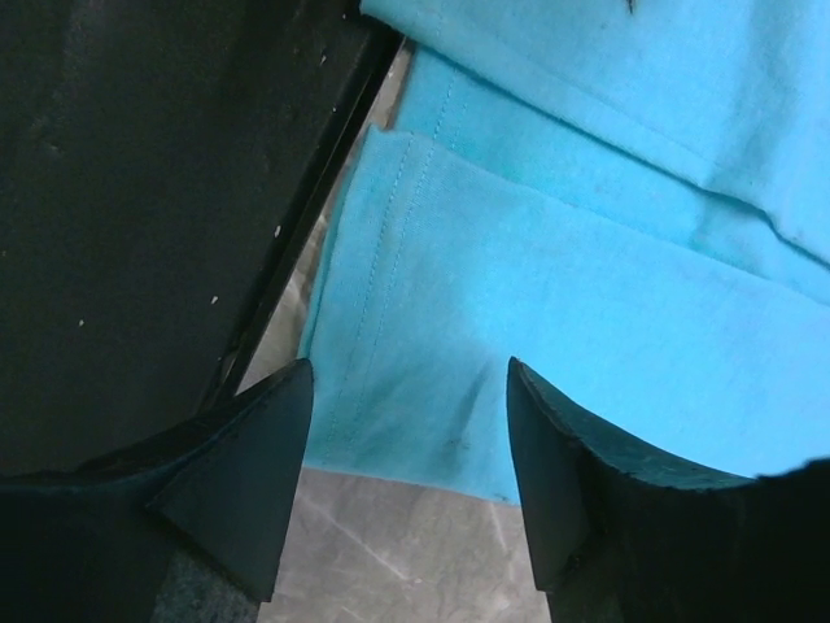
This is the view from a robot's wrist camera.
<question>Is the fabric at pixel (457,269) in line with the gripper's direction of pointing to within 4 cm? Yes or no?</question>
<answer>yes</answer>
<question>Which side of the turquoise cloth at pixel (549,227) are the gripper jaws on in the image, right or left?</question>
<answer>left</answer>
